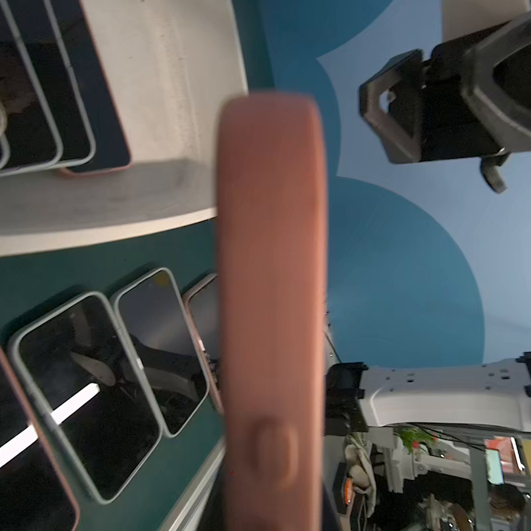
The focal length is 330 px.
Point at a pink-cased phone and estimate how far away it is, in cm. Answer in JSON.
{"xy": [270, 174], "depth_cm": 4.9}
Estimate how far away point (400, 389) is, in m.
0.431
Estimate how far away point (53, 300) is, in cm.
24.7
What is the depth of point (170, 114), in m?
0.372
